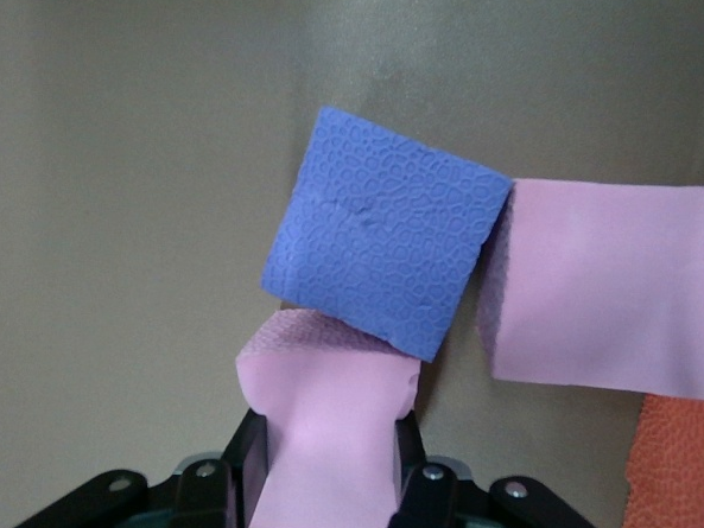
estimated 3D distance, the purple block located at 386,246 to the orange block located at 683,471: 5 inches
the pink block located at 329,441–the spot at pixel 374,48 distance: 6 inches
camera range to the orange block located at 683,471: 6 inches
